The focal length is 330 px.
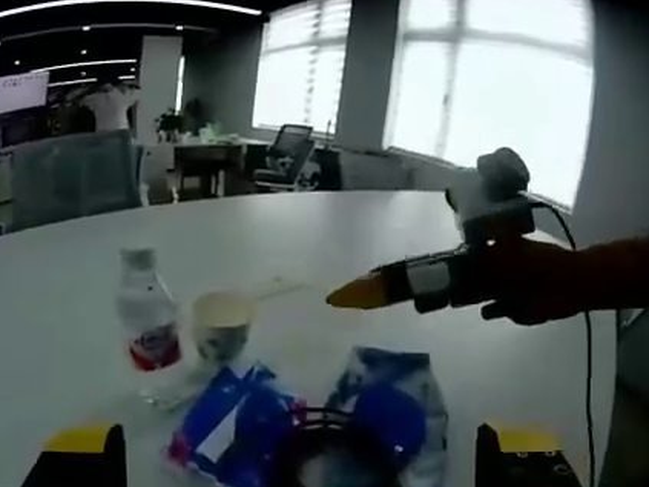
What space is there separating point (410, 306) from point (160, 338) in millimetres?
395

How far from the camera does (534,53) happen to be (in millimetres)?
1515

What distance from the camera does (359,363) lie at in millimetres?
386

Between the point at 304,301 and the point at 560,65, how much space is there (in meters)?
2.150

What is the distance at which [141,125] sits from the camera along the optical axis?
14.033 ft

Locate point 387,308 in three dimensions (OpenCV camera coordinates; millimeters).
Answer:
(102, 104, 512)

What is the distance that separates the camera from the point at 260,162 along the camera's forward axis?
2896 mm

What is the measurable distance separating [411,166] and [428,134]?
303mm

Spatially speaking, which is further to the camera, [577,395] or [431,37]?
[431,37]

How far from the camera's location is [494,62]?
1779 mm

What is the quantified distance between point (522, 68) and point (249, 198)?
77.53 inches

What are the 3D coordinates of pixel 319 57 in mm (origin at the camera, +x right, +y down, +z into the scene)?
(-42, -2004, 3081)

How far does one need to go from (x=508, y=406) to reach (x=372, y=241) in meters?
0.500

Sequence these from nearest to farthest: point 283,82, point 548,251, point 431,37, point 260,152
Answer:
point 548,251, point 431,37, point 260,152, point 283,82

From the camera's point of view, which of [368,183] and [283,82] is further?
[283,82]

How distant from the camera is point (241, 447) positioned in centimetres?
23.1

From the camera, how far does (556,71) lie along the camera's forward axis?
1438 mm

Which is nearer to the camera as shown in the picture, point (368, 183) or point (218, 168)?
point (368, 183)

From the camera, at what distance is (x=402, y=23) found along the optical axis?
2.255m

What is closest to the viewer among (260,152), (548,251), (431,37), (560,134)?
(548,251)

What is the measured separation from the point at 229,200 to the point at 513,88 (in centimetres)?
196.1

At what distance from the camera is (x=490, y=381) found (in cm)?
36.7

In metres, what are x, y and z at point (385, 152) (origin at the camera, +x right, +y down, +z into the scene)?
(0.522, -0.780, 2.675)
